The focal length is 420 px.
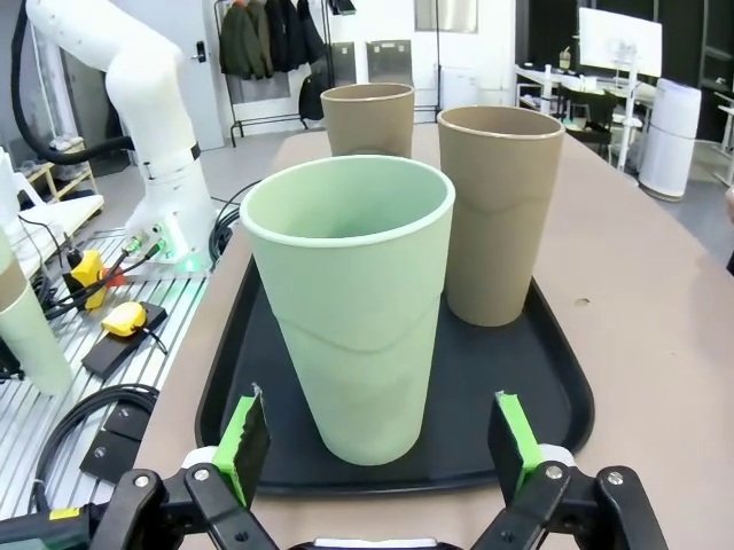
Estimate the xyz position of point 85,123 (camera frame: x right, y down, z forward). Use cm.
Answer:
(-324.7, -193.6, 371.5)

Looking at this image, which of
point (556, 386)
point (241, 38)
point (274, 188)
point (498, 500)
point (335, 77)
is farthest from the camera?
point (335, 77)

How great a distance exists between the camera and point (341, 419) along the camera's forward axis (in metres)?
0.205

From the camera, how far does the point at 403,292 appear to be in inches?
5.92

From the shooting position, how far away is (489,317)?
12.47 inches

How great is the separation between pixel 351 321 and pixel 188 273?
0.603 m

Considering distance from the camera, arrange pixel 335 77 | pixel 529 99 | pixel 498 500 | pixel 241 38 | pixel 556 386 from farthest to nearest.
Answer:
pixel 335 77
pixel 241 38
pixel 529 99
pixel 556 386
pixel 498 500

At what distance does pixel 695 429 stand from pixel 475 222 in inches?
8.85

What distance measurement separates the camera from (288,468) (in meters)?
0.236

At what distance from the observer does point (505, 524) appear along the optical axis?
0.251 feet

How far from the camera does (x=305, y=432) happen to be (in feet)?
0.844

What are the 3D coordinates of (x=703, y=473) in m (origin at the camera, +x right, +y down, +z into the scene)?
(0.225, 0.122, 0.194)

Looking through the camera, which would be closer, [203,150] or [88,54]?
[88,54]

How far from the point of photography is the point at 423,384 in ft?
0.688

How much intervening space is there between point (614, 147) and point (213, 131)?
11.509 feet

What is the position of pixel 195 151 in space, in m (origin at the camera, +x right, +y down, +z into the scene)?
(-0.298, -0.241, 0.647)

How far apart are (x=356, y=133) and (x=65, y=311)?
0.577 meters

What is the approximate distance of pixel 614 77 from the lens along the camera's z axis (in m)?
2.419

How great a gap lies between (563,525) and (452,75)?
406.6 cm

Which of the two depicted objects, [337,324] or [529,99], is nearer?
[337,324]

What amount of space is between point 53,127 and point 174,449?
3532 mm

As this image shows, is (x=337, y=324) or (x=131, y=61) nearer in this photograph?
(x=337, y=324)

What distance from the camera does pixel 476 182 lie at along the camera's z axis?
0.247 m
